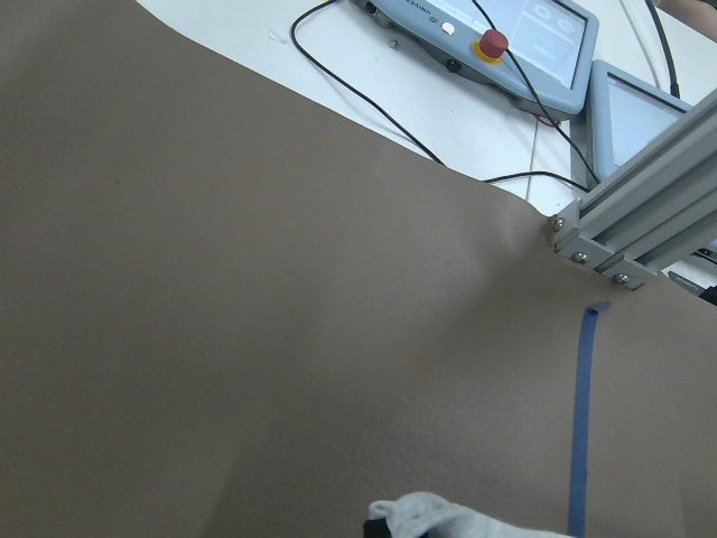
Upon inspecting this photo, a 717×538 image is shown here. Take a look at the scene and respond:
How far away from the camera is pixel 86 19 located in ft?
0.979

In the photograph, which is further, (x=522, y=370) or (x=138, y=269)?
(x=522, y=370)

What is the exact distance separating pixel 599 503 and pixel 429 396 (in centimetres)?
10.5

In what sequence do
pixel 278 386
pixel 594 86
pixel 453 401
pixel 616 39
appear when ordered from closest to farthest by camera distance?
pixel 278 386
pixel 453 401
pixel 594 86
pixel 616 39

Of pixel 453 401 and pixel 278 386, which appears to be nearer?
pixel 278 386

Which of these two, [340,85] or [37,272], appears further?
[340,85]

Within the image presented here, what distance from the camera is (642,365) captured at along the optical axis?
321mm

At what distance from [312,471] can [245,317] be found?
0.076 metres

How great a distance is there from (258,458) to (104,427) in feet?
0.204

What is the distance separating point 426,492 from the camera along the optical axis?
23.8 centimetres

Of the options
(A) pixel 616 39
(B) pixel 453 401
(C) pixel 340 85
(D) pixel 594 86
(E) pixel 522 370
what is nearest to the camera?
(B) pixel 453 401

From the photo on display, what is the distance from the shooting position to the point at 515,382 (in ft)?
0.929

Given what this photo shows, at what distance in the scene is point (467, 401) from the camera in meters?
0.268

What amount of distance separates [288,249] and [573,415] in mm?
180

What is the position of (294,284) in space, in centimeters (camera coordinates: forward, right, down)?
(26.6, -3.3, 0.6)

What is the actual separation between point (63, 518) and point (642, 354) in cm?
31.8

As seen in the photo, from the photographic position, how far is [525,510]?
251 millimetres

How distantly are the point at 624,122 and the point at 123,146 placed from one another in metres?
0.558

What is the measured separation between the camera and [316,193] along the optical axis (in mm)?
298

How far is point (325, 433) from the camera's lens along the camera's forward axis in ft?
0.771

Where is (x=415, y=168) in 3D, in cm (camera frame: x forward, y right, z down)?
(33.6, 3.6, -6.7)

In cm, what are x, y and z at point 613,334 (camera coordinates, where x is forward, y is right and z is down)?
(32.5, 15.8, 3.9)

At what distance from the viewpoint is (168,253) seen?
250 mm
